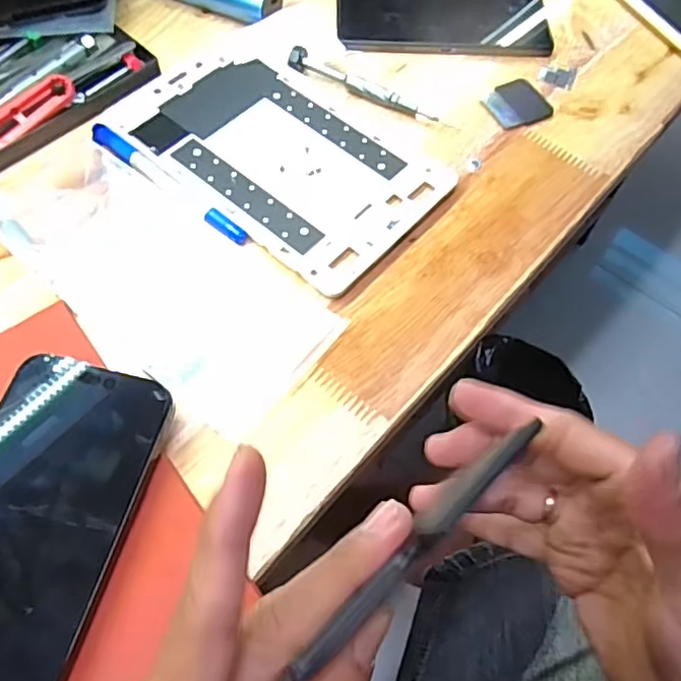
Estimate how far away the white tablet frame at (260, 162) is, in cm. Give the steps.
Endpoints: (162, 77), (387, 252)
Physical span ≈ 18.3 cm
Span in the image = √((387 - 162)² + (252 - 77)²) = 285 px
Focal length ≈ 620 px
Depth = focal length · physical span / span in the image = 620 · 18.3 / 285 = 39.8 cm
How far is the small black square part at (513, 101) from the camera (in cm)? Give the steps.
Endpoints: (499, 85), (532, 125)
Physical span ≈ 3.6 cm
Span in the image = √((532 - 499)² + (125 - 85)²) = 52 px
Depth = focal length · physical span / span in the image = 620 · 3.6 / 52 = 42.9 cm
